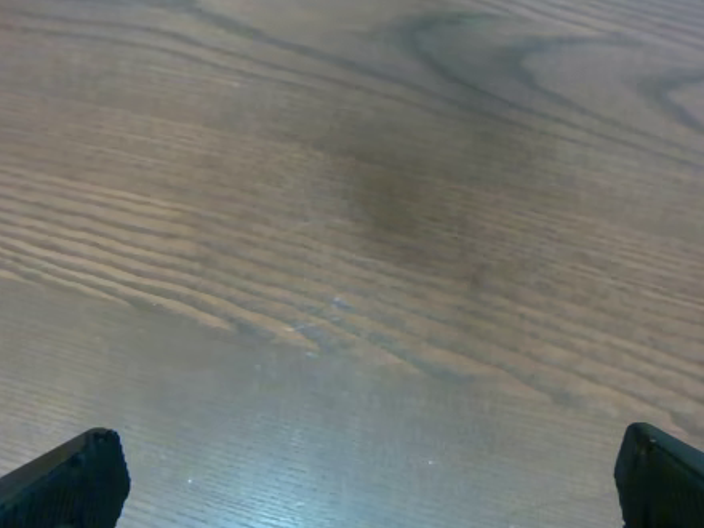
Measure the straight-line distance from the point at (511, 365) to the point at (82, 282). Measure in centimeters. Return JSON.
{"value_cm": 30.5}
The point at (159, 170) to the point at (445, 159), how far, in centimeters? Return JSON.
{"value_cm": 21.2}
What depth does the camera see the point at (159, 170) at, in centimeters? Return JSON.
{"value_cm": 38.7}
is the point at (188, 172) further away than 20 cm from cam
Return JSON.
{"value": true}
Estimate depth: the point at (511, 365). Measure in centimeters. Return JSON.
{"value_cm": 35.1}
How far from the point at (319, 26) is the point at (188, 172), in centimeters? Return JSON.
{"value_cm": 15.5}
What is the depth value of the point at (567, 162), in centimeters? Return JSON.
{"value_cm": 38.2}
